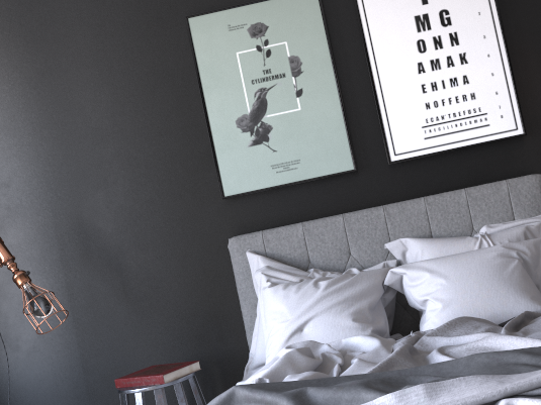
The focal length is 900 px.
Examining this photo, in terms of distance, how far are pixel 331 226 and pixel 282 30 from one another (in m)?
1.16

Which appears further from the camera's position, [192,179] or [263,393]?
[192,179]

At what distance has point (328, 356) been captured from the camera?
371cm

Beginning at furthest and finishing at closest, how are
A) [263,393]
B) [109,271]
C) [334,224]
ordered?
[109,271] → [334,224] → [263,393]

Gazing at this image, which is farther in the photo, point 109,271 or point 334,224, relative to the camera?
point 109,271

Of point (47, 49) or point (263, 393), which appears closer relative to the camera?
point (263, 393)

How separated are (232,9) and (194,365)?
201cm

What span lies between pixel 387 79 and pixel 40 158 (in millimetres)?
2072

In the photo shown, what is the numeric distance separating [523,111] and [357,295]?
4.87ft

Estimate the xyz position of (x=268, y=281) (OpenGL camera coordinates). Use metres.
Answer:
(-0.01, -0.41, -4.74)

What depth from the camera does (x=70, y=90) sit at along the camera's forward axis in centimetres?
531

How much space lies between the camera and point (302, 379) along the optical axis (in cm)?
337

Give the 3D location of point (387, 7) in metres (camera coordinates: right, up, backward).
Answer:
(0.67, 1.11, -5.02)

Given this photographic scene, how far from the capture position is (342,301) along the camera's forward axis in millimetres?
4428

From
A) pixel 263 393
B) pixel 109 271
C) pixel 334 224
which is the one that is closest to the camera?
pixel 263 393

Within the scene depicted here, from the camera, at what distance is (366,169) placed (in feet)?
16.7

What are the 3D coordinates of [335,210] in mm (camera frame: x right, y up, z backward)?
(372, -46, -5123)

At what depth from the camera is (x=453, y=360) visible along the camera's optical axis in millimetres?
3131

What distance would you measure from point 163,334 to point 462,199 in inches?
74.1

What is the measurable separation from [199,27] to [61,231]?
56.6 inches

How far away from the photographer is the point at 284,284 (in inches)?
183

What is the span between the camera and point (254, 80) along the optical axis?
16.8ft

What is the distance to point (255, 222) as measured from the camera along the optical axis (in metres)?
5.18
